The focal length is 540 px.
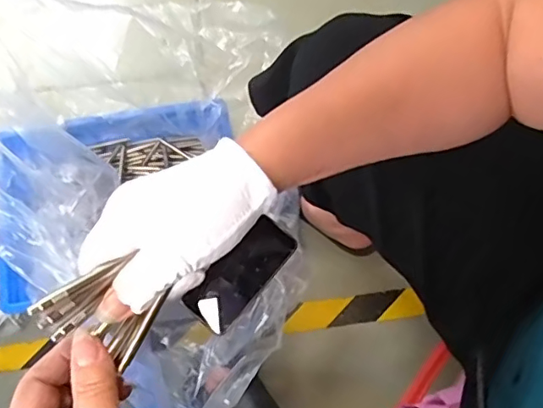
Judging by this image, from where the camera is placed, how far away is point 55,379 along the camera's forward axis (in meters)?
0.298

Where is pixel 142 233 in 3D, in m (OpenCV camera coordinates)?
(-0.072, 0.016, 0.305)

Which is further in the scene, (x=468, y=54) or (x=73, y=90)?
(x=73, y=90)

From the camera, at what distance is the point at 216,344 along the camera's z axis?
71.7cm

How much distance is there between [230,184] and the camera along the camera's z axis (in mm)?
300

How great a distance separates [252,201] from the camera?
0.303 m

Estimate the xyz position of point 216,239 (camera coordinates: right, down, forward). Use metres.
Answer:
(-0.030, 0.020, 0.297)

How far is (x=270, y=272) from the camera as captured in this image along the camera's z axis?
0.720m

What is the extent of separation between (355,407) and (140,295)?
0.587m

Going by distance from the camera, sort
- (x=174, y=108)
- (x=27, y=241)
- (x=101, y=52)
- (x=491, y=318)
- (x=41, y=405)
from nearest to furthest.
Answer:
(x=41, y=405) < (x=491, y=318) < (x=27, y=241) < (x=101, y=52) < (x=174, y=108)

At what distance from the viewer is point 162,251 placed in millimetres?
298

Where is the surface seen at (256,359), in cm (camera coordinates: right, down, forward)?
(-1.9, 19.8, 69.5)

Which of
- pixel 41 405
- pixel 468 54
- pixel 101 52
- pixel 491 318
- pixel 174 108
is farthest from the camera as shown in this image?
pixel 174 108

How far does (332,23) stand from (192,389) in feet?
1.601

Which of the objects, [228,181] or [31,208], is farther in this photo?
[31,208]

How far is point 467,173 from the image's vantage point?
0.435m

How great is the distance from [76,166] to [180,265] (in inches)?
19.80

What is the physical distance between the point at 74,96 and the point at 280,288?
385 millimetres

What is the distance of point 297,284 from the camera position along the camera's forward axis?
0.758m

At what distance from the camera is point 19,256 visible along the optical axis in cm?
54.9

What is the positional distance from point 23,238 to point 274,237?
30.5cm

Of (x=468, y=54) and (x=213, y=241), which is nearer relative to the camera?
(x=213, y=241)

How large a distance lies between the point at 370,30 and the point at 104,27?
385 mm
